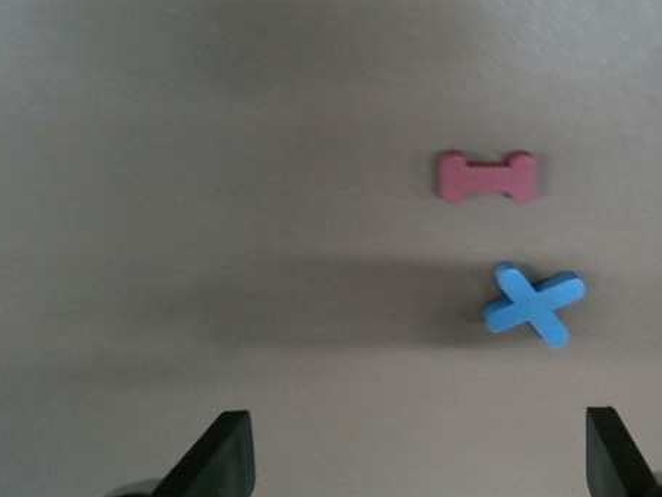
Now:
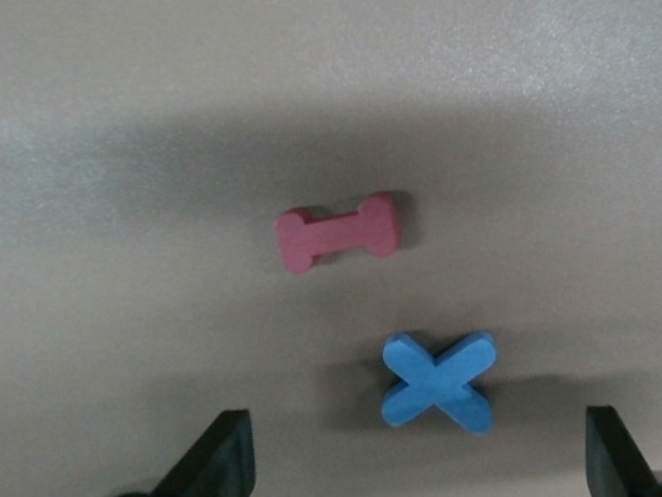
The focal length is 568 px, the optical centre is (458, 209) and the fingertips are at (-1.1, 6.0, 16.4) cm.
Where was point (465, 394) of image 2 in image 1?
[553, 317]
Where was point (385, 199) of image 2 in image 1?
[533, 160]
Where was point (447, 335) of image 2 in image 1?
[548, 270]
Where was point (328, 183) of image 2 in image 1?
[484, 134]
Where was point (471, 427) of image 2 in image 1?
[551, 341]
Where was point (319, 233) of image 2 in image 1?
[475, 176]
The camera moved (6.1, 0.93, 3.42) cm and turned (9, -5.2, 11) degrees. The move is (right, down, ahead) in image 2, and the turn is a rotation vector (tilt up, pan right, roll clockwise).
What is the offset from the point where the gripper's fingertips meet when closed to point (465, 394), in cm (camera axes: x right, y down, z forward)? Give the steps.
In image 1: (553, 317)
Lens distortion: small
Without the rotation = (553, 317) rotated by (-9, 5.2, -11) degrees = (641, 389)
Shift in x = 641 - 465 = 176 px
Pixels from centre = 641 - 458 = 183 px
Depth = (focal length · move right - pixels from centre · move ahead) / shift = (568 · 6.1 - 183 · 3.42) / 176 = (3464.8 - 625.86) / 176 = 2838.94 / 176 = 16.1 cm
Right of the camera = (x - centre x) · depth / focal length = (465 - 458) · 16.1 / 568 = 0.2 cm
Down from the camera = (y - centre y) · depth / focal length = (394 - 209) · 16.1 / 568 = 5.2 cm
From the fingertips = (right, down, depth) - fingertips = (0.2, 5.2, 16.1) - (-1.1, 6.0, 16.4) = (1.3, -0.8, -0.3) cm
Between the fingers? yes
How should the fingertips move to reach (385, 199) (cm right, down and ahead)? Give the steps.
In image 1: (533, 160)
Lens distortion: small
Without the rotation = (533, 160) rotated by (-9, 5.2, -11) degrees = (583, 230)
Shift in x = 583 - 385 = 198 px
Pixels from centre = 583 - 458 = 125 px
Depth = (focal length · move right - pixels from centre · move ahead) / shift = (568 · 6.1 - 125 · 3.42) / 198 = (3464.8 - 427.5) / 198 = 3037.3 / 198 = 15.3 cm
Right of the camera = (x - centre x) · depth / focal length = (385 - 458) · 15.3 / 568 = -2.0 cm
Down from the camera = (y - centre y) · depth / focal length = (199 - 209) · 15.3 / 568 = -0.3 cm
From the fingertips = (right, down, depth) - fingertips = (-2.0, -0.3, 15.3) - (-1.1, 6.0, 16.4) = (-0.9, -6.3, -1.1) cm
Between the fingers? no
